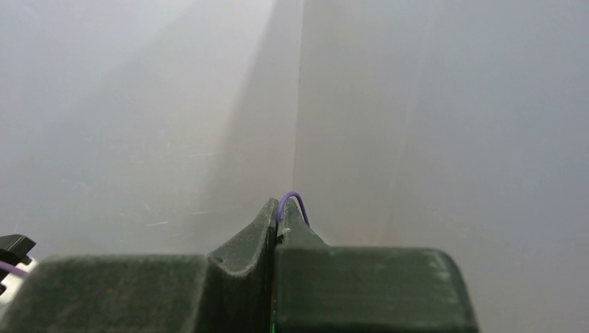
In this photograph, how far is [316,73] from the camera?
89.5 centimetres

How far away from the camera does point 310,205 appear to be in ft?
3.479

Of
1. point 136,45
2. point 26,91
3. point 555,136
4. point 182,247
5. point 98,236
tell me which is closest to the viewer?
point 555,136

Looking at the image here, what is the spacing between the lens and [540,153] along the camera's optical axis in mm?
515

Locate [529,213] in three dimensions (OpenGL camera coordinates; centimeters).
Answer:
(43.0, -8.0, -54.6)

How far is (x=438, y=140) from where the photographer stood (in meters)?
0.653

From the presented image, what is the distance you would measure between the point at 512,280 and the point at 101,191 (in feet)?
3.027

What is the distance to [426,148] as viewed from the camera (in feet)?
2.228

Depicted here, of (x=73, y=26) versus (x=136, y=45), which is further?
(x=136, y=45)

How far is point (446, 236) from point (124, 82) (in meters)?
0.801

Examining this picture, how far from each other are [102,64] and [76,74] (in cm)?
5.3

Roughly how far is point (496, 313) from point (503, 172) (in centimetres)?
30.9

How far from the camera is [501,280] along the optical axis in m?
0.610

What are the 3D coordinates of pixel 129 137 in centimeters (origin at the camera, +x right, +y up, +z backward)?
(-39.2, 7.6, -70.9)

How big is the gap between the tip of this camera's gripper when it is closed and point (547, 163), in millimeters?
571

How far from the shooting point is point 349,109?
82.8 centimetres

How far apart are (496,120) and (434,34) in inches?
8.40

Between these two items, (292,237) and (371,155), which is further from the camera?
(371,155)

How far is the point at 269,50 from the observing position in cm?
84.5

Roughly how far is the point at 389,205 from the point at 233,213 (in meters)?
0.497

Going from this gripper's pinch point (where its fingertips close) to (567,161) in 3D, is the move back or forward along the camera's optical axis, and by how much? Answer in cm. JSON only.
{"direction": "forward", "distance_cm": 34.0}

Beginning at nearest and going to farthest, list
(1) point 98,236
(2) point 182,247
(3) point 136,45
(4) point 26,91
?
(4) point 26,91
(3) point 136,45
(1) point 98,236
(2) point 182,247

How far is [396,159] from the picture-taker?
74.7 centimetres

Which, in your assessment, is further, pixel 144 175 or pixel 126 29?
pixel 144 175

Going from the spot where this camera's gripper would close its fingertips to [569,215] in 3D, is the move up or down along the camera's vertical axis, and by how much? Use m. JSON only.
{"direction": "down", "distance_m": 0.060}

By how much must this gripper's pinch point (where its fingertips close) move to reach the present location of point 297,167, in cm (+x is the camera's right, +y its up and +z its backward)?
(1.7, 2.5, -92.1)

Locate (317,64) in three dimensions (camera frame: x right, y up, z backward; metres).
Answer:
(0.067, 0.310, -0.884)
